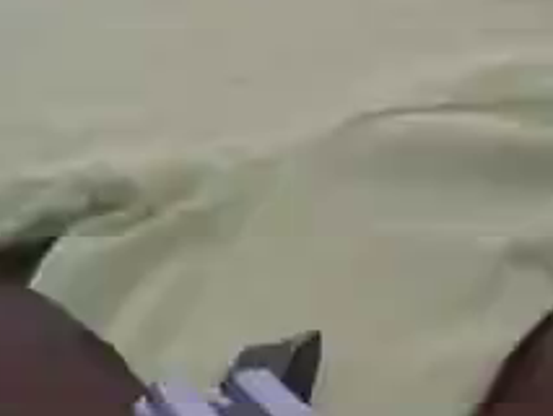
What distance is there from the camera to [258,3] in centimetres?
38.4

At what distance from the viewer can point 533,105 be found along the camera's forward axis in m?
0.276

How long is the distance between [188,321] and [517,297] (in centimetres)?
10.7

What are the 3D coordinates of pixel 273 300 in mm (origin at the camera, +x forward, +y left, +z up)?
(274, 0, -29)

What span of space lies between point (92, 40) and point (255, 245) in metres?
0.175

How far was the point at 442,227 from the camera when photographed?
0.262 m

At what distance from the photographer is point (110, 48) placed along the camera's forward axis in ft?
1.339

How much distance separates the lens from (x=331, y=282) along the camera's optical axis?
0.881ft

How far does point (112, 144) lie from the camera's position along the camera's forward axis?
1.174ft

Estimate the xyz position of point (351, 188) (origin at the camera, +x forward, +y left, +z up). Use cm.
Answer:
(28.7, -2.6, 0.7)

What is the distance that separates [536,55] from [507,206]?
68 millimetres

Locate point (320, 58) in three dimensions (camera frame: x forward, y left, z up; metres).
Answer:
(0.341, -0.018, 0.060)

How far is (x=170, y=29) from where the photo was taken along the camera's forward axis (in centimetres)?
39.7

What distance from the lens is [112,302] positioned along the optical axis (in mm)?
302

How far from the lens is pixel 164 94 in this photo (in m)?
0.367
